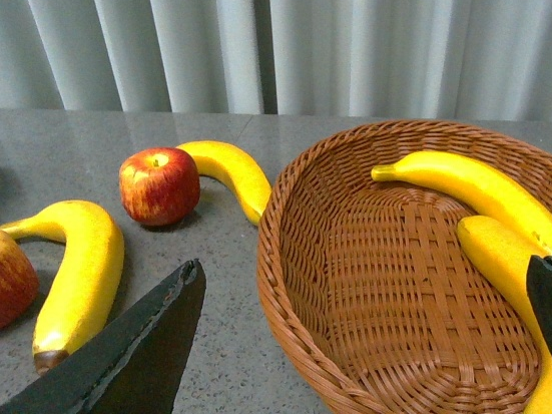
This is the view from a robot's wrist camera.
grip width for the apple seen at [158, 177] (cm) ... 7.0
